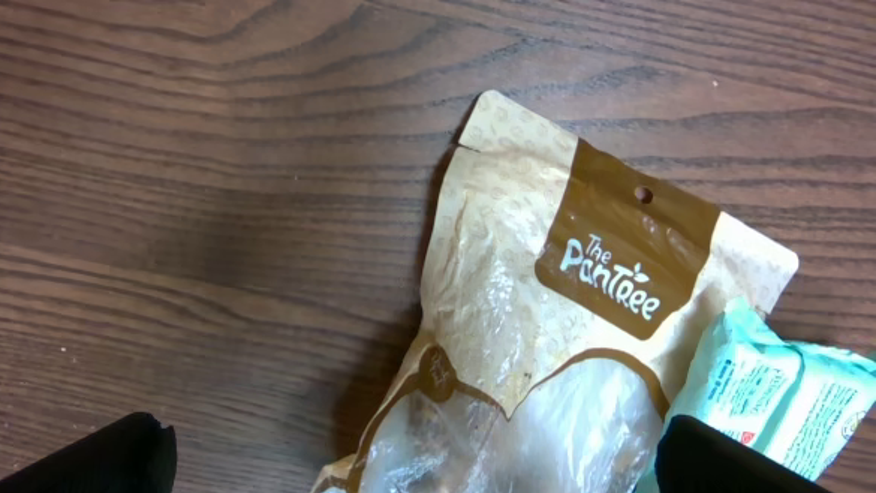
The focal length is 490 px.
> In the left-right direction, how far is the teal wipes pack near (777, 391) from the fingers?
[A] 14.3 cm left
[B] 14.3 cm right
B
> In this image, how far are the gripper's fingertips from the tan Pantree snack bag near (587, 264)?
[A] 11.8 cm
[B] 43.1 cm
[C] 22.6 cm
A
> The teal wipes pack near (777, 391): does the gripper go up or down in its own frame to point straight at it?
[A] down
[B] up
A
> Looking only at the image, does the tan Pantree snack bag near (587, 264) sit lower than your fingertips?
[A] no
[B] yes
A
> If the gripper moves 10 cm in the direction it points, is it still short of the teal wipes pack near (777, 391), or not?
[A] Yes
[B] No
B
